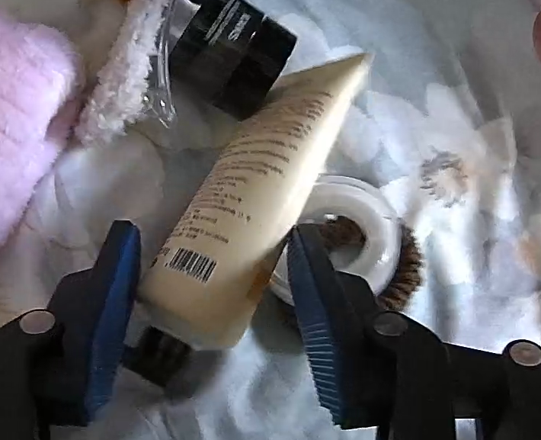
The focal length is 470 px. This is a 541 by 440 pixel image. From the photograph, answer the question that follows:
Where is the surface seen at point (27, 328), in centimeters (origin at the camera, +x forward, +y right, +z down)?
(7.5, -4.2, 2.1)

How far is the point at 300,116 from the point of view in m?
0.143

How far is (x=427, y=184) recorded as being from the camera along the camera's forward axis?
188 millimetres

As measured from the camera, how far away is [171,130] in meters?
0.155

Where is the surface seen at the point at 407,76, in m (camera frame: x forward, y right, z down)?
(0.203, 0.064, -0.063)

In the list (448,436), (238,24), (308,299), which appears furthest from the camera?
(238,24)

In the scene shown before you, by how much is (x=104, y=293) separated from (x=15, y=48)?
9.4cm

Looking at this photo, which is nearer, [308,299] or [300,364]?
[308,299]

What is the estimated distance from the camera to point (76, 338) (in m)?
0.077

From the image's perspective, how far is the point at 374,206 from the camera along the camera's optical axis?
0.154m

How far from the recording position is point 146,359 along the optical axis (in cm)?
12.3

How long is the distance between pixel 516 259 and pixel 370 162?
0.285ft

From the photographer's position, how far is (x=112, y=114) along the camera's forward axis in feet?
0.451

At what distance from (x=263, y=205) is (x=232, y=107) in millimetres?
44

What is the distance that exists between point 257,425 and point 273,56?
0.122 metres

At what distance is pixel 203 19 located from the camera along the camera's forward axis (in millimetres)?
144

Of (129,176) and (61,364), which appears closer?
(61,364)

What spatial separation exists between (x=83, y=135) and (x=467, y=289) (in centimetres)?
15.8

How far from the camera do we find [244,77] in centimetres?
14.9

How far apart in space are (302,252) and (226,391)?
0.061 metres

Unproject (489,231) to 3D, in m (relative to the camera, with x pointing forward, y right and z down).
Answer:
(0.195, 0.098, 0.008)

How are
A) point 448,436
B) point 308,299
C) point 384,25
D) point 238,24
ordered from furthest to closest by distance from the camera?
point 384,25, point 238,24, point 308,299, point 448,436
